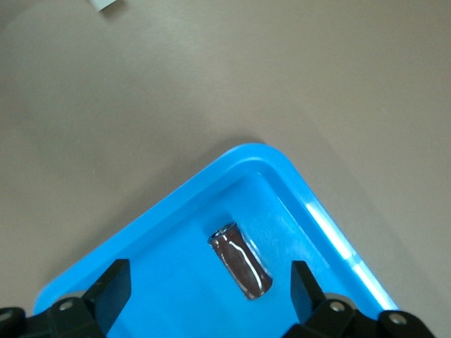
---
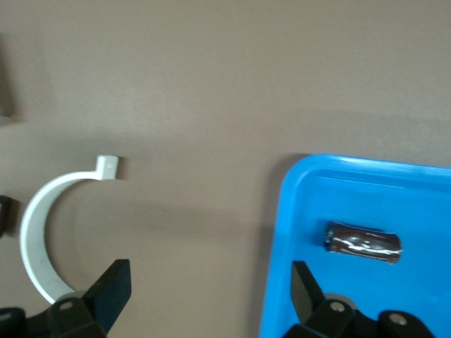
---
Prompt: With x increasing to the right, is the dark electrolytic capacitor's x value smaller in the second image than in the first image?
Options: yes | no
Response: no

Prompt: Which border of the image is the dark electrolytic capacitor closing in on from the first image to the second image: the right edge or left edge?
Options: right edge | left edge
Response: right edge

